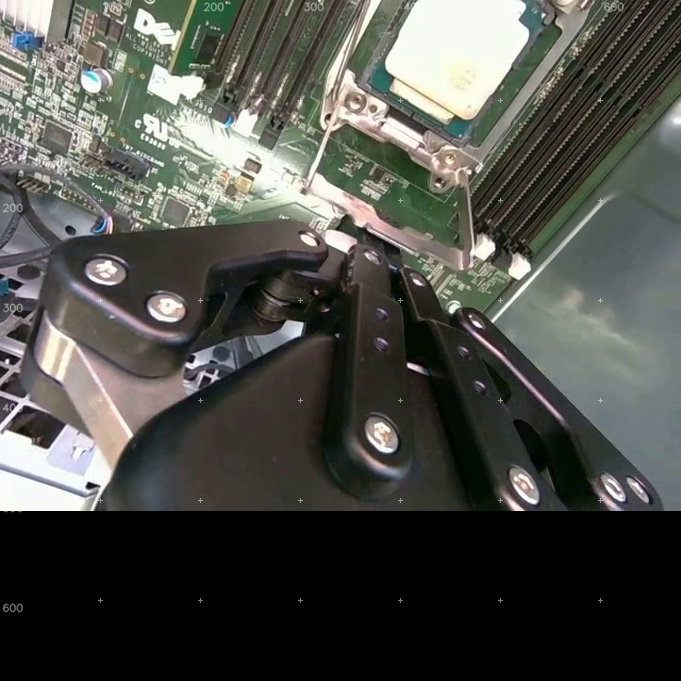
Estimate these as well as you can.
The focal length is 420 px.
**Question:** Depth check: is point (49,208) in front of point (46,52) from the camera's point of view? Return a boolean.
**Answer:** false

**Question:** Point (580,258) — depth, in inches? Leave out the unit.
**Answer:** 7.2

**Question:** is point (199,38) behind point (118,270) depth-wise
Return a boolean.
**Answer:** true

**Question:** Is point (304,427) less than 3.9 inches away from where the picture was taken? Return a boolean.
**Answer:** true

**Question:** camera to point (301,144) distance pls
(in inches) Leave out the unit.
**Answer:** 7.2

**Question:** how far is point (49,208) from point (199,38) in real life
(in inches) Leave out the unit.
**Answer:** 5.3

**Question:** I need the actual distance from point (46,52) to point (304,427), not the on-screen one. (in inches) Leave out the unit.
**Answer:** 7.4

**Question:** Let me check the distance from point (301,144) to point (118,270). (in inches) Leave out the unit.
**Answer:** 4.9

